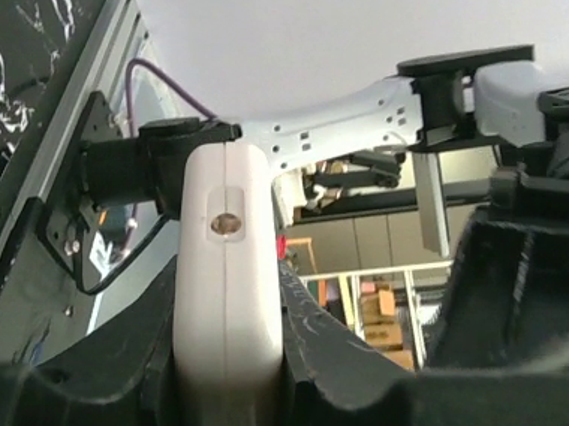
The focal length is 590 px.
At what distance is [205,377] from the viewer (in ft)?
0.27

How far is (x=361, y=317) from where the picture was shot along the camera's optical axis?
154.96 inches

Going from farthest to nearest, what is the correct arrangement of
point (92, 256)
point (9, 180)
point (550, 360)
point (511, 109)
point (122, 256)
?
1. point (122, 256)
2. point (92, 256)
3. point (511, 109)
4. point (9, 180)
5. point (550, 360)

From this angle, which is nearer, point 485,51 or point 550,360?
point 550,360

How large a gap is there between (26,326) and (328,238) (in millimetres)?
3999

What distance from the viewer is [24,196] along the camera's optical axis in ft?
1.47

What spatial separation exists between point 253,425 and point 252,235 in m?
0.03

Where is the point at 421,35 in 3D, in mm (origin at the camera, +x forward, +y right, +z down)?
(789, 182, -239)

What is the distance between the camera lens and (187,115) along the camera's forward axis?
2.919 feet

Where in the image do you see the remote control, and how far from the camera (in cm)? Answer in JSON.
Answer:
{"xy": [228, 322], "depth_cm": 8.4}

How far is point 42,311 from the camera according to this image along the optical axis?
449 millimetres

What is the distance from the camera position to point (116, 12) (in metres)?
0.67

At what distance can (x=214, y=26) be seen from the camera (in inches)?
30.48

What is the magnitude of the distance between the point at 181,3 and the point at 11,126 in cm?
37.7

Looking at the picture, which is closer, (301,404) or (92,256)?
(301,404)

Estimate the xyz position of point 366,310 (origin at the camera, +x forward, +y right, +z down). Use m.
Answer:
(3.965, 0.534, 0.643)

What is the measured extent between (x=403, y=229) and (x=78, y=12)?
3.99m

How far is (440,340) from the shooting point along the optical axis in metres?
0.20
